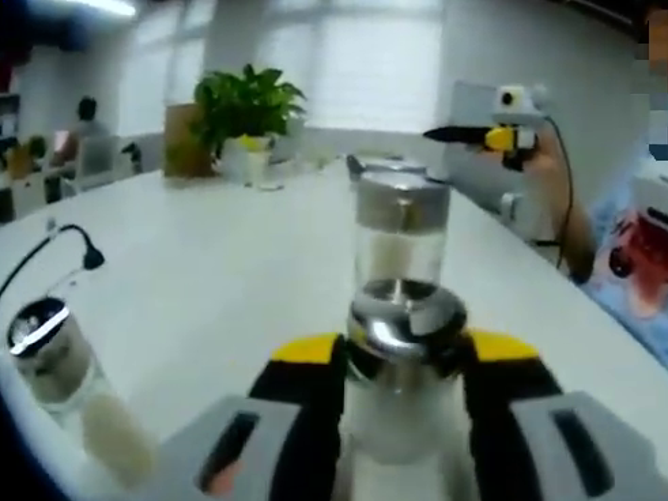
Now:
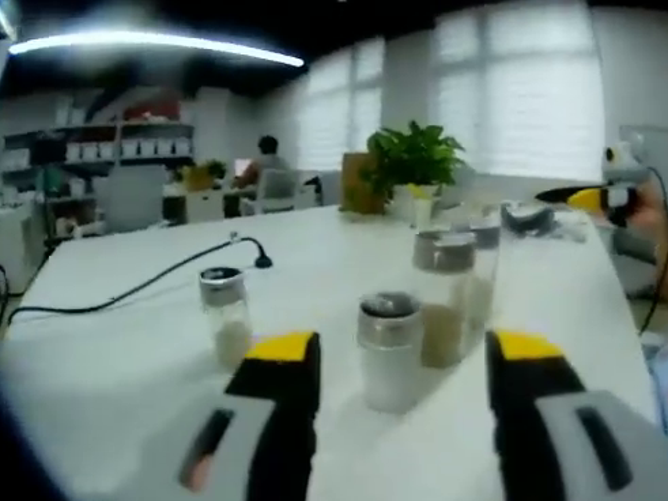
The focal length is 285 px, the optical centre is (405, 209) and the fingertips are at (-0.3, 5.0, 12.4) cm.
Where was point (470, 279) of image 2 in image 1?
[444, 237]
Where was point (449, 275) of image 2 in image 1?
[422, 234]
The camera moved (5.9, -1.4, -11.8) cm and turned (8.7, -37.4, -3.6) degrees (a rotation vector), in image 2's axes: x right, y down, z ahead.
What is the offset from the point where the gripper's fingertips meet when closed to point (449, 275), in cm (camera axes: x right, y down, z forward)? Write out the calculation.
Same point in image 1: (422, 234)
Lens distortion: small
With the camera's turn undone = (422, 234) rotated by (-8.7, 37.4, 3.6) degrees = (652, 305)
Parallax in x = 652 − 449 = 203 px
Pixels from centre = 652 − 405 = 247 px
Depth = (focal length × move right − pixels from centre × move ahead) / parallax = (285 × 5.9 − 247 × (-11.8)) / 203 = (1681.5 − (-2914.6)) / 203 = 4596.1 / 203 = 22.6 cm
Right of the camera ≈ 3.6 cm
Down from the camera ≈ 5.4 cm
From the fingertips = (right, down, depth) − fingertips = (3.6, 5.4, 22.6) − (-0.3, 5.0, 12.4) = (3.9, 0.4, 10.2) cm
Between the fingers? no
